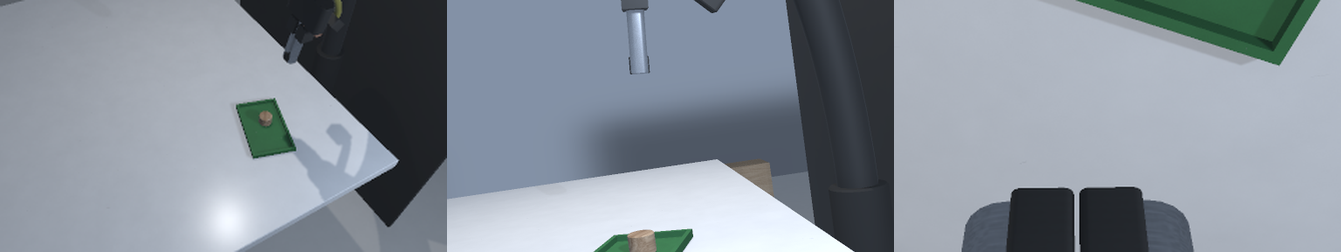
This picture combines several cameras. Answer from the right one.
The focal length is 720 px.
Operator: Looking at this photo, what's the depth of pixel (1217, 198)? A rough figure will do. Tell me briefly.
Robot: In camera coordinates, pixel (1217, 198) has a depth of 423 mm.
Operator: Depth estimate for pixel (1154, 26), please. A rough figure will do. Tell me briefly.
Robot: Pixel (1154, 26) has a depth from the camera of 349 mm.
Operator: How much distance separates the camera from pixel (1028, 140)? A rough figure will do. Tell me briefly.
Robot: The photo places pixel (1028, 140) at a depth of 405 mm.
